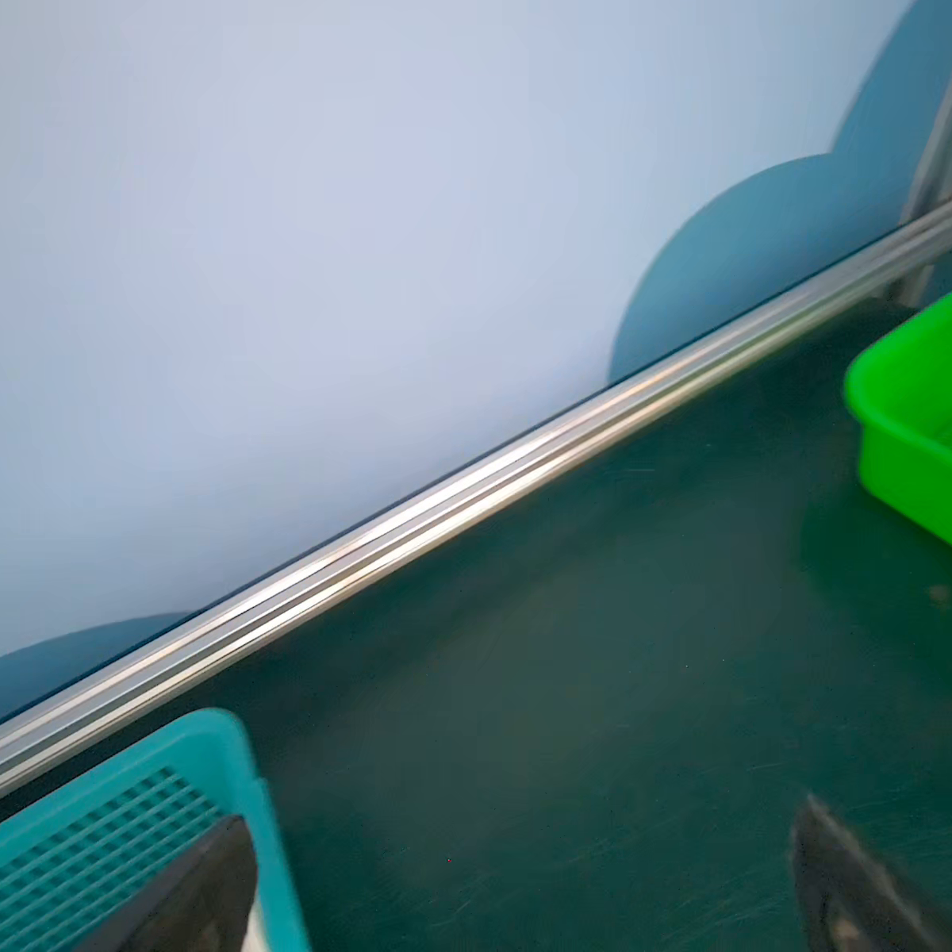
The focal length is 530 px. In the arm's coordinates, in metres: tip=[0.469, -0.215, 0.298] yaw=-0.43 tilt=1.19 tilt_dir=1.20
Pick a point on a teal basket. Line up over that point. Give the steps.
Teal basket: pixel (228, 733)
Where the gripper would land: (583, 931)
Gap right in the image ~ -0.190 m
Gap up in the image ~ 0.080 m
Image right, in the arm's axes = (cos(yaw), sin(yaw)) = (cos(-0.43), sin(-0.43)) = (0.909, -0.417)
Image up, in the arm's axes = (-sin(yaw), cos(yaw)) = (0.417, 0.909)
Move = gap right * image right + gap up * image up = -0.190 * (0.909, -0.417) + 0.080 * (0.417, 0.909) = (-0.139, 0.152) m
Target = tip + move = (0.469, -0.215) + (-0.139, 0.152) = (0.330, -0.063) m
Distance to move = sqrt((-0.139)**2 + 0.152**2) = 0.206 m
Lined up to begin with (within 0.02 m)? 0.206 >= 0.02, so no
